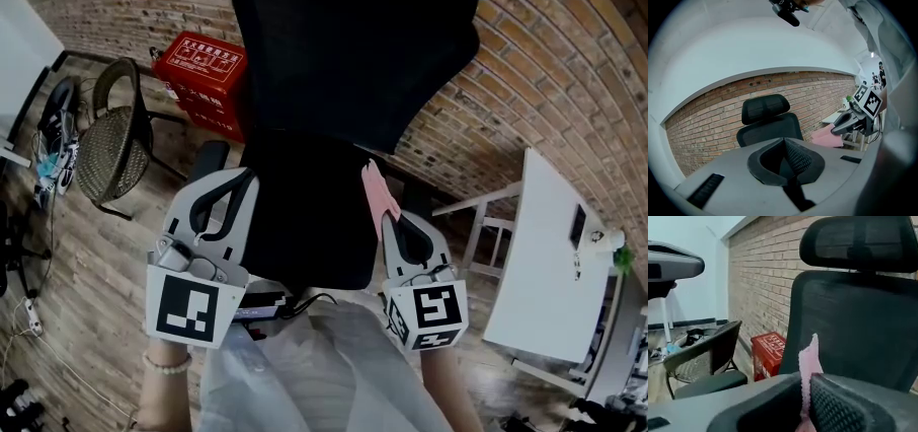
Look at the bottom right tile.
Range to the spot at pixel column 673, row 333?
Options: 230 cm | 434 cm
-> 230 cm
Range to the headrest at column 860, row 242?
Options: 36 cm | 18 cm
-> 36 cm
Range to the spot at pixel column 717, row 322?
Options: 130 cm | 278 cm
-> 278 cm
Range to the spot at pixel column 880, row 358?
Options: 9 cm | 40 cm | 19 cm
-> 40 cm
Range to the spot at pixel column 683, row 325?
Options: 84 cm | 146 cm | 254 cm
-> 254 cm
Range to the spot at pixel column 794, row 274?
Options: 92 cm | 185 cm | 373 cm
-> 92 cm
